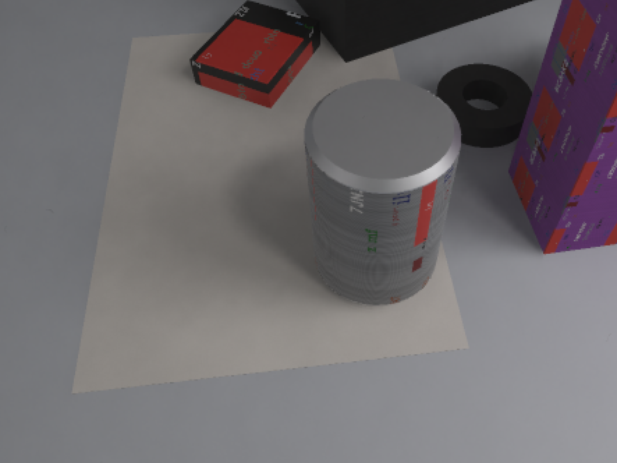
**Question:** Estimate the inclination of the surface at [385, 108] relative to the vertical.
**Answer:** 90 deg

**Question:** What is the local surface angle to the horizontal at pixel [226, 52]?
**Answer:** 0 deg

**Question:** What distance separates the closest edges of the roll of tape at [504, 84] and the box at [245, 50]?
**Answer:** 10.8 centimeters

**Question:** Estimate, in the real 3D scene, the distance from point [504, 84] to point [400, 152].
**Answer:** 19.9 centimeters

